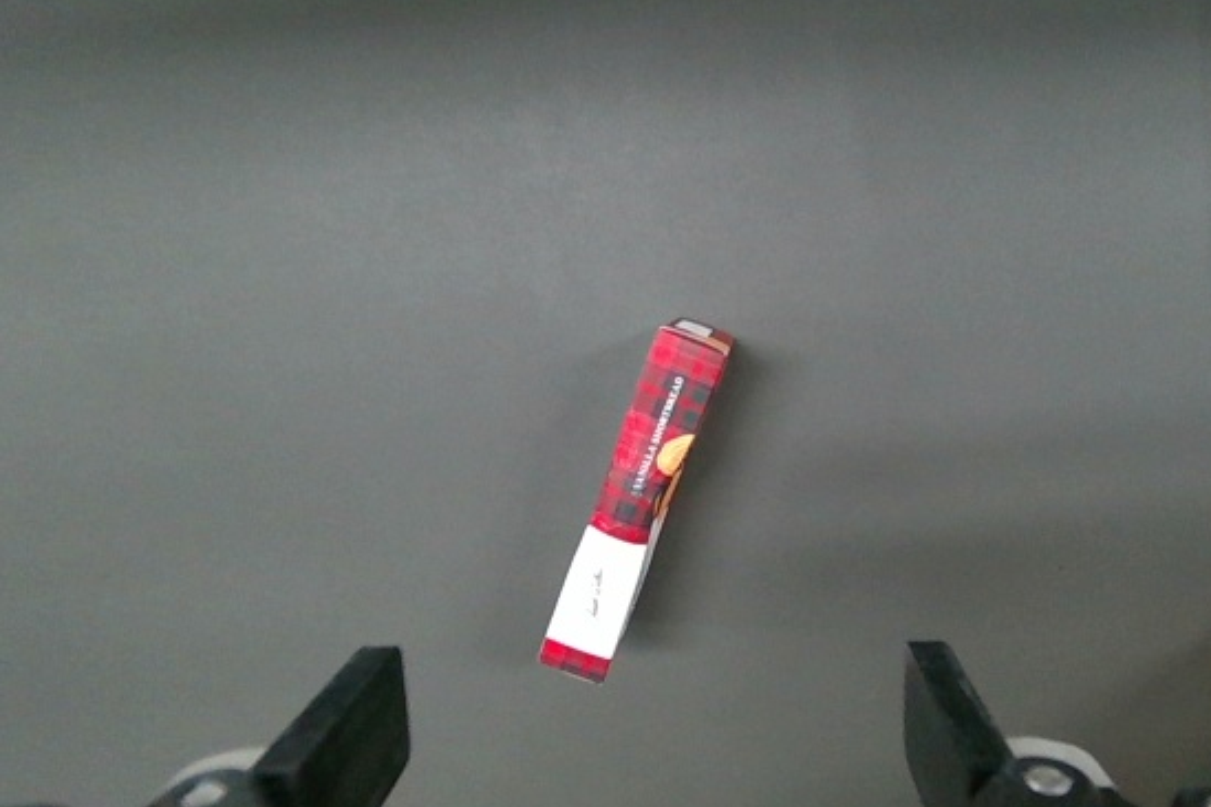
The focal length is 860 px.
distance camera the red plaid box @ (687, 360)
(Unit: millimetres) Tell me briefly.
483 mm or so.
